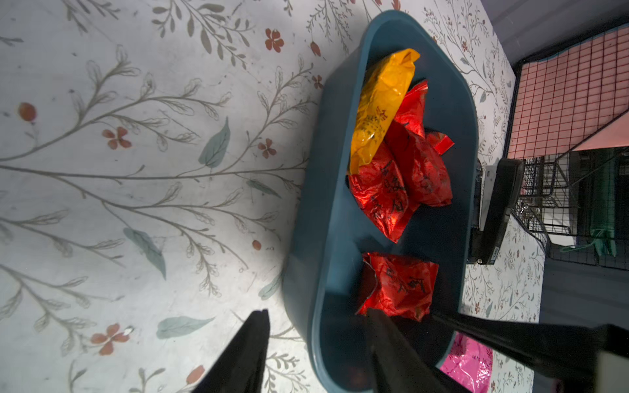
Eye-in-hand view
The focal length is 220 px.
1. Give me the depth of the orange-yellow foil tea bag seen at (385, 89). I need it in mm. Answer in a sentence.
In this image, the depth of the orange-yellow foil tea bag seen at (385, 89) is roughly 151 millimeters.
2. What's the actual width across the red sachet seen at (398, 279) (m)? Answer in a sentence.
From the image, the width of the red sachet seen at (398, 279) is estimated at 0.063 meters.
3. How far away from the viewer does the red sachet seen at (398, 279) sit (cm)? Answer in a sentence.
The camera sees the red sachet seen at (398, 279) at a depth of 19.6 centimeters.
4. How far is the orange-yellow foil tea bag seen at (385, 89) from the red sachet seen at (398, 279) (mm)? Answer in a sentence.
The orange-yellow foil tea bag seen at (385, 89) and the red sachet seen at (398, 279) are 148 millimeters apart.
